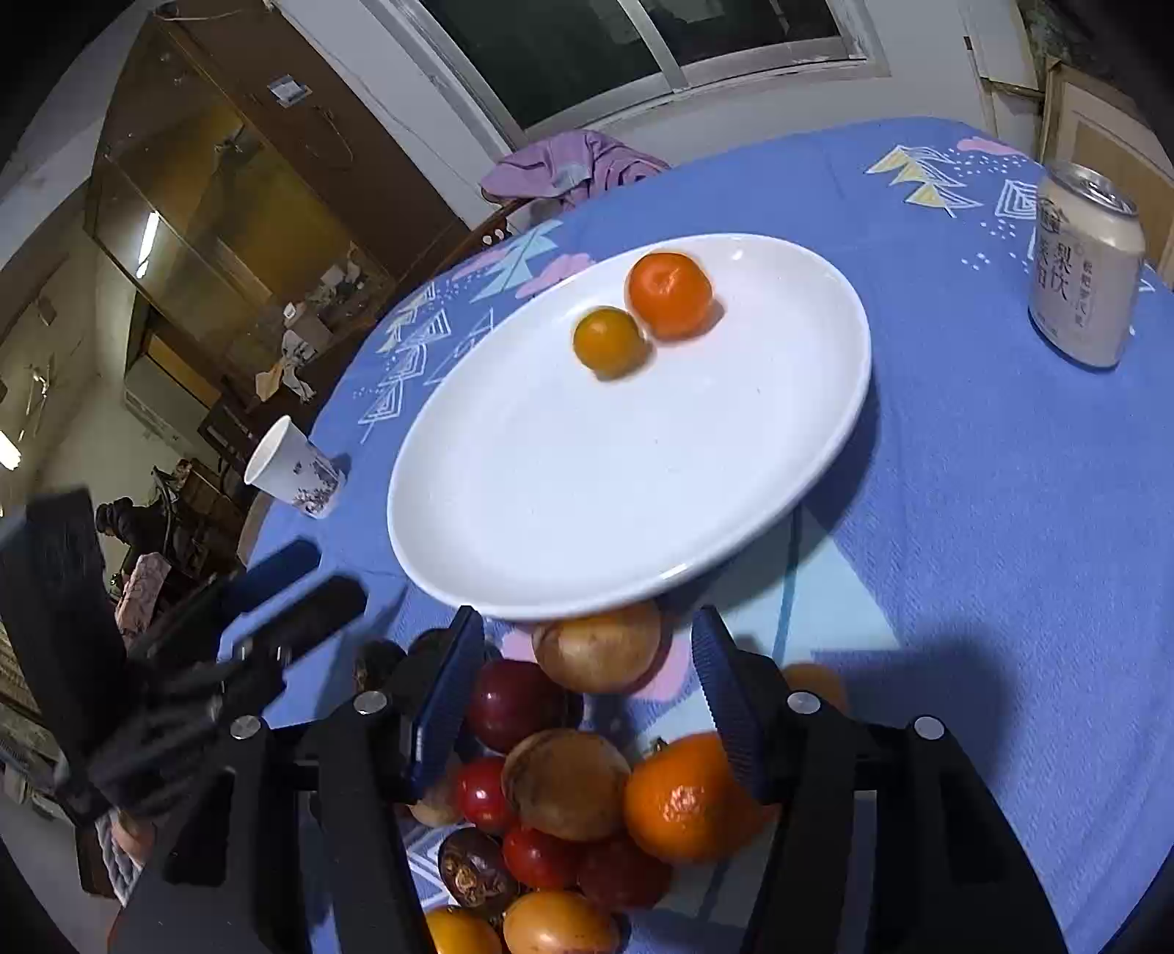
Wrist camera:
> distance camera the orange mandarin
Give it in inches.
approximately 8.3 inches
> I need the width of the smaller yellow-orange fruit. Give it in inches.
approximately 1.4 inches
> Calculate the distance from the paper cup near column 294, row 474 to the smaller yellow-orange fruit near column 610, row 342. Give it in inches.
approximately 11.5 inches
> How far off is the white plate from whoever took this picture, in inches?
approximately 8.7 inches
